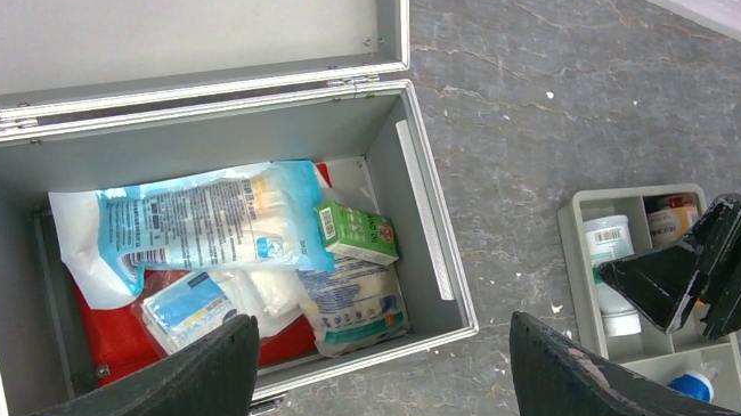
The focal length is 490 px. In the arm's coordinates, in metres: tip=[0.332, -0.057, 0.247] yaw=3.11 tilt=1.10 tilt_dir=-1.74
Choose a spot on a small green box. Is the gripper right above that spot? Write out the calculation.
Small green box: pixel (358, 230)
Where the gripper would land: (308, 347)
Gap right in the picture ≈ 0.029 m
Gap up in the picture ≈ 0.080 m
Picture right, in the arm's axes = (cos(yaw), sin(yaw)) = (cos(3.11), sin(3.11)) = (-1.000, 0.032)
Picture up, in the arm's axes = (-sin(yaw), cos(yaw)) = (-0.032, -1.000)
Move = gap right × picture right + gap up × picture up = 0.029 × (-1.000, 0.032) + 0.080 × (-0.032, -1.000) = (-0.032, -0.079) m
Target = tip + move = (0.332, -0.057) + (-0.032, -0.079) = (0.300, -0.136) m
Distance to move = √((-0.032)² + (-0.079)²) = 0.085 m
Lined up (within 0.02 m)? 0.085 ≥ 0.02, so no
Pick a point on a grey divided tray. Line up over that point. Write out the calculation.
Grey divided tray: pixel (657, 353)
Where the gripper would land: (308, 347)
Gap right in the picture ≈ 0.318 m
Gap up in the picture ≈ -0.005 m
Picture right, in the arm's axes = (cos(yaw), sin(yaw)) = (cos(3.11), sin(3.11)) = (-1.000, 0.032)
Picture up, in the arm's axes = (-sin(yaw), cos(yaw)) = (-0.032, -1.000)
Move = gap right × picture right + gap up × picture up = 0.318 × (-1.000, 0.032) + (-0.005) × (-0.032, -1.000) = (-0.318, 0.015) m
Target = tip + move = (0.332, -0.057) + (-0.318, 0.015) = (0.014, -0.042) m
Distance to move = √((-0.318)² + 0.015²) = 0.318 m
Lined up to begin with (within 0.02 m)? 0.318 ≥ 0.02, so no
